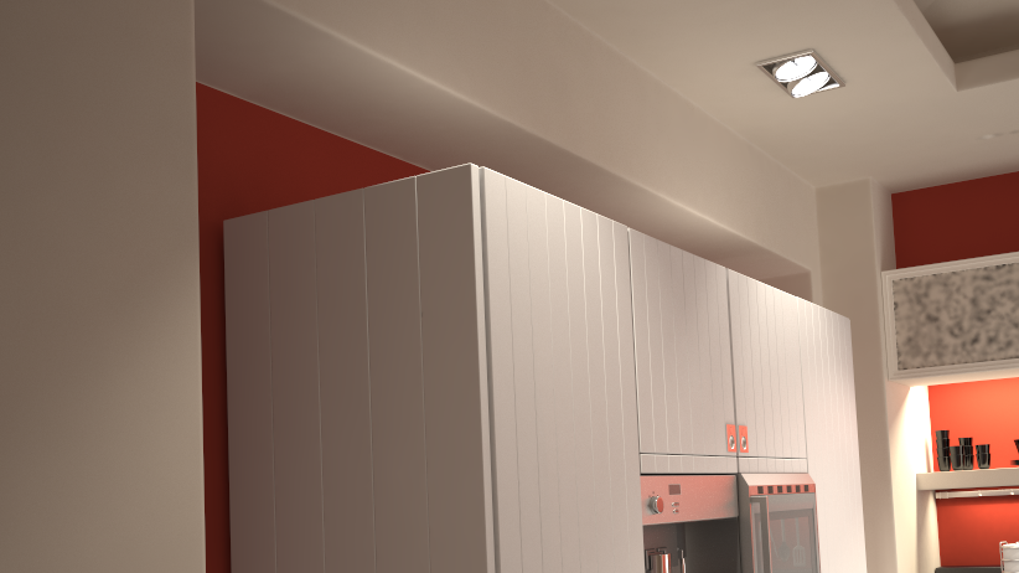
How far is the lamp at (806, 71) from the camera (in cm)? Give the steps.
Endpoints: (757, 64), (843, 83)
Actual span ≈ 30.2 cm
Span in the image = √((843 − 757)² + (83 − 64)²) = 88 px
Focal length ≈ 1100 px
Depth = focal length × actual span ÷ span in the image = 1100 × 30.2 ÷ 88 = 377.5 cm
